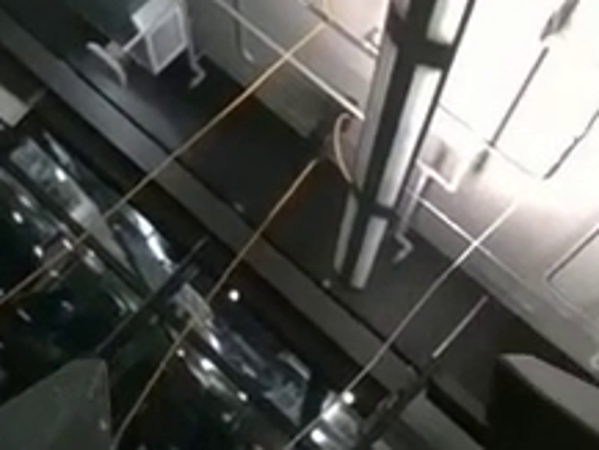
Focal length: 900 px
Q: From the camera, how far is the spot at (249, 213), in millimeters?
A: 5085 mm.
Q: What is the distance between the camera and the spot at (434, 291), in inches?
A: 198.1 in.
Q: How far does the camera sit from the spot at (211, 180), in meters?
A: 5.130 m.
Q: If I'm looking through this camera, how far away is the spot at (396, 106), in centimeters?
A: 267.3 cm.
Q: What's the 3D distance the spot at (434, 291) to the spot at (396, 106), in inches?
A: 98.7 in.
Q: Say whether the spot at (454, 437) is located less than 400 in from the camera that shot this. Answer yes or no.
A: Yes.
